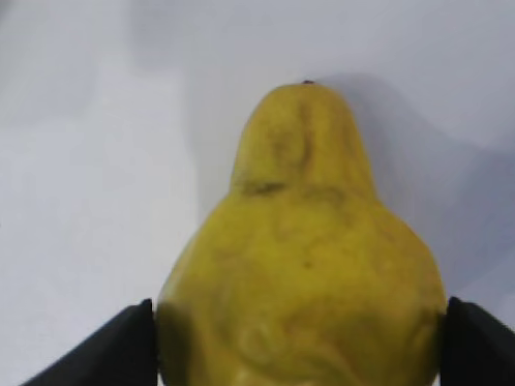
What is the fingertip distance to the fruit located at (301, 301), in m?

0.025 m.

